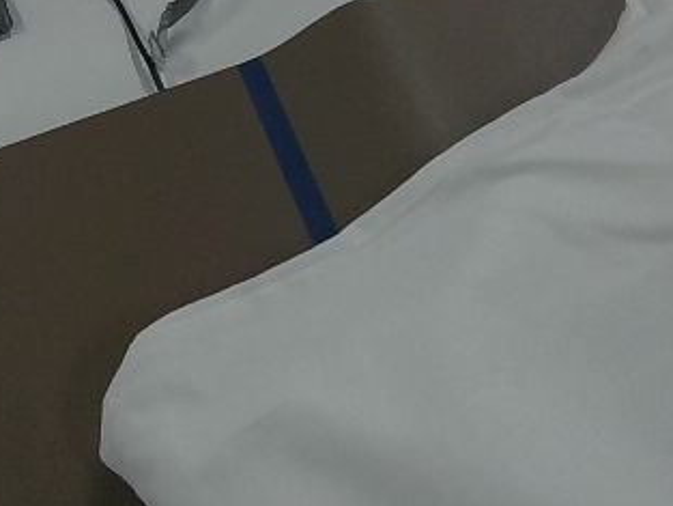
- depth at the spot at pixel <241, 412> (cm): 30.1
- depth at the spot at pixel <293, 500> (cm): 28.8
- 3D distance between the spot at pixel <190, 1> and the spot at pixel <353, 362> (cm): 30.1
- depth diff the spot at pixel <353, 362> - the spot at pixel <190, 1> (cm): -23.2
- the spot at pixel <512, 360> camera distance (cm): 32.0
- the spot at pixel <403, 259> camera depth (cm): 33.7
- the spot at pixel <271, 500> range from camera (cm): 28.7
